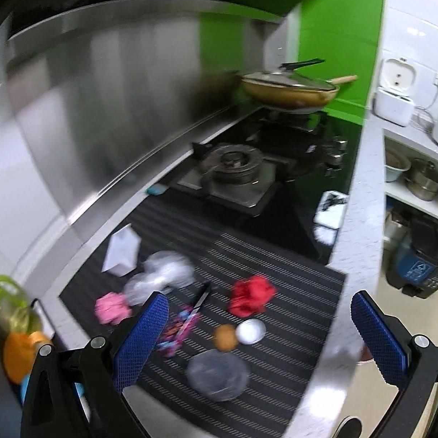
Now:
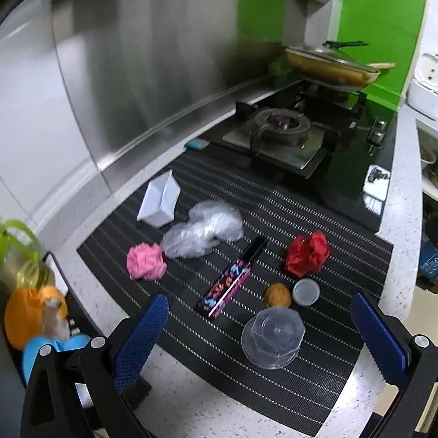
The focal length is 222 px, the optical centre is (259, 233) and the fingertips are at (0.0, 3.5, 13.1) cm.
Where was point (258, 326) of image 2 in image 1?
[197, 368]
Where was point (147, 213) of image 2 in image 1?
[110, 265]
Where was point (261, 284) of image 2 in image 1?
[210, 326]
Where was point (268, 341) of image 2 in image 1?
[207, 381]
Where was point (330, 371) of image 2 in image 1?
[280, 401]
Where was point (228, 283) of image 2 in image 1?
[179, 327]
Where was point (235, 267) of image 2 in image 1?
[183, 313]
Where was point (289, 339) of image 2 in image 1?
[224, 380]
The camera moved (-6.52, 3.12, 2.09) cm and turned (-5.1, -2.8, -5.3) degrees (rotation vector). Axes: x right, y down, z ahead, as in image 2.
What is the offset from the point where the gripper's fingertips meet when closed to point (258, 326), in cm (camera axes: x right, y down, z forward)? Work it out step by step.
Match in image 1: (197, 368)
Lens distortion: too large to triangulate
Depth ≈ 17.7 cm
Right of the camera ≈ -0.1 cm
Down from the camera ≈ 7.9 cm
Offset = (right, down, depth) - fingertips = (-0.1, 7.9, 17.7) - (0.0, 3.5, 13.1) = (-0.1, 4.4, 4.6) cm
Would the fingertips close on that exact spot? no
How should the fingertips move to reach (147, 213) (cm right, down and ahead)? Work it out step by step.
Match in image 1: (110, 265)
Lens distortion: too large to triangulate
Depth ≈ 30.0 cm
Right of the camera ≈ -16.8 cm
Down from the camera ≈ -3.0 cm
Offset = (right, down, depth) - fingertips = (-16.8, -3.0, 30.0) - (0.0, 3.5, 13.1) = (-16.8, -6.5, 16.9) cm
Would the fingertips close on that exact spot? no
